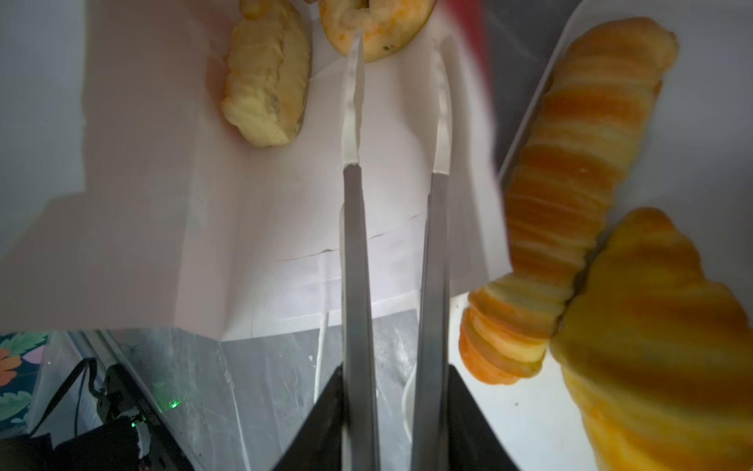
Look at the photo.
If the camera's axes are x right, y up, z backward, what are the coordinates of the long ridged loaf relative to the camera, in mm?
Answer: (91, 21, -136)
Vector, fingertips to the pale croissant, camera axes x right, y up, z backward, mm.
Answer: (-90, 148, -94)
